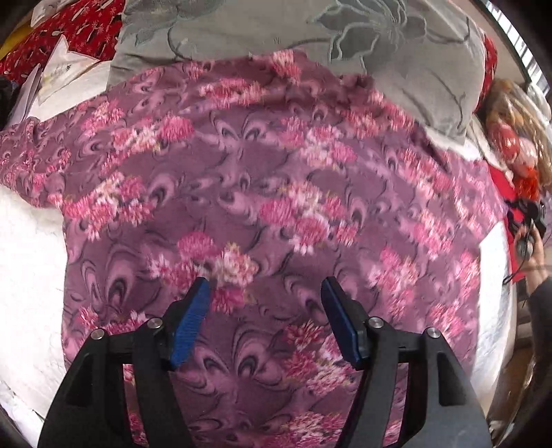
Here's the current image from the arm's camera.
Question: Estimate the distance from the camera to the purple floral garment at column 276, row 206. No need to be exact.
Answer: Depth: 15 cm.

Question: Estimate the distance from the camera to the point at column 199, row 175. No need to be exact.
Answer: Somewhere near 15 cm.

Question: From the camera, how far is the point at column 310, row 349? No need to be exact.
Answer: Its depth is about 12 cm.

